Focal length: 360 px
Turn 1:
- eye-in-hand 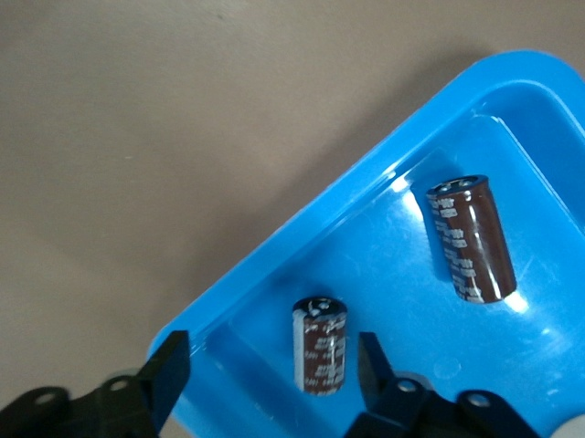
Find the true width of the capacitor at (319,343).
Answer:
0.028 m
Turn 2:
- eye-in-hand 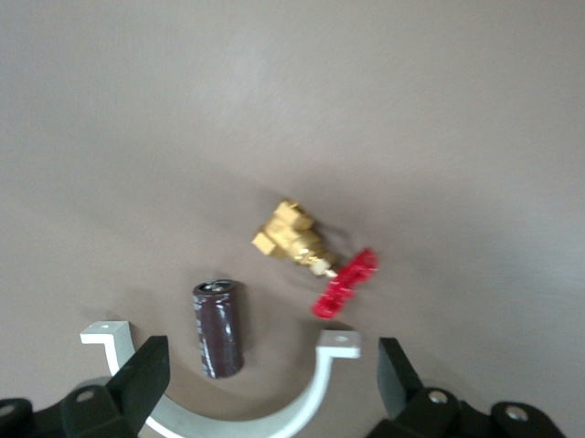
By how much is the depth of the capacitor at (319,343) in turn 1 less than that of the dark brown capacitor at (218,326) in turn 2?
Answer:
0.048 m
